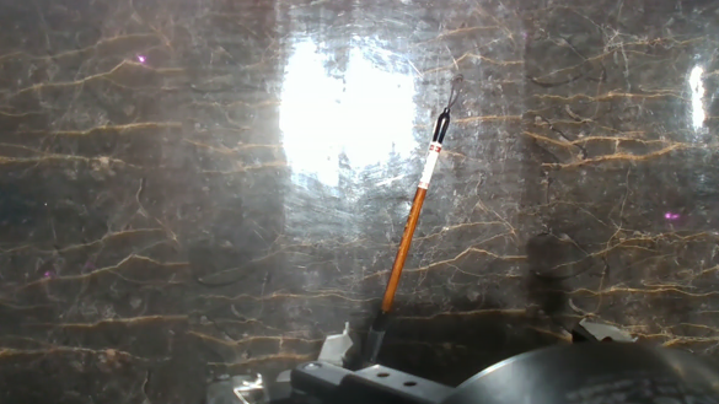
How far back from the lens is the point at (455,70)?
Roughly 42.3 cm

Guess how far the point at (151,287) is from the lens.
Roughly 42.8 cm

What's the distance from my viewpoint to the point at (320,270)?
Roughly 42.6 cm

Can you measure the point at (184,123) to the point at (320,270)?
Roughly 15.2 cm

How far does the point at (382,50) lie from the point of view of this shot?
Roughly 42.4 cm

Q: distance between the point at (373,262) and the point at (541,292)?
Roughly 13.1 cm

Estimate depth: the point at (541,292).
Roughly 42.4 cm

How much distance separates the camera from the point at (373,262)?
Roughly 42.5 cm

